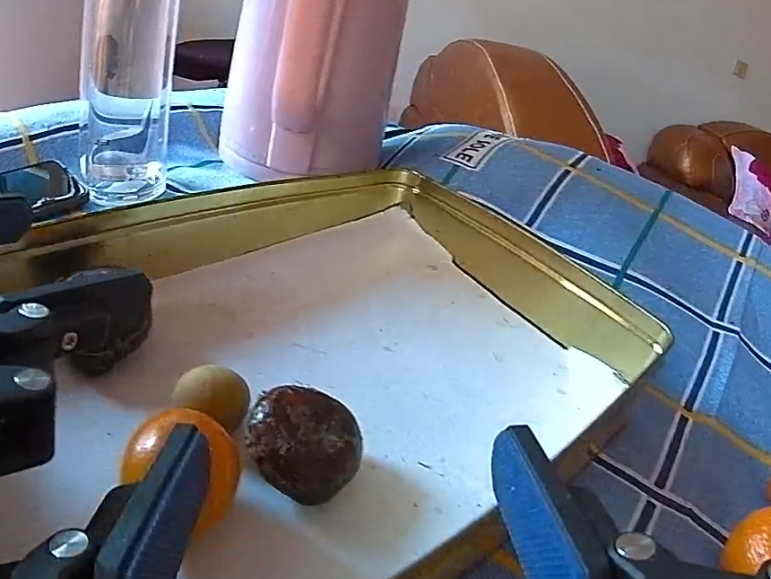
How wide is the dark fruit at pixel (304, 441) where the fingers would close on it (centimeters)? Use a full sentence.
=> Edge to edge, the dark fruit at pixel (304, 441) spans 4 centimetres.
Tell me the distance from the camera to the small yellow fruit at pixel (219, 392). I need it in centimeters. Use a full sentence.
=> The small yellow fruit at pixel (219, 392) sits 19 centimetres from the camera.
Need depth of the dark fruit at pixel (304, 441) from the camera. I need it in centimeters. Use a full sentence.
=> The dark fruit at pixel (304, 441) sits 17 centimetres from the camera.
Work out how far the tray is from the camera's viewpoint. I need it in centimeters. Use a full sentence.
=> The distance from the camera to the tray is 16 centimetres.
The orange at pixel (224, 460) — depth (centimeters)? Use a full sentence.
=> Judging by eye, the orange at pixel (224, 460) is 15 centimetres from the camera.
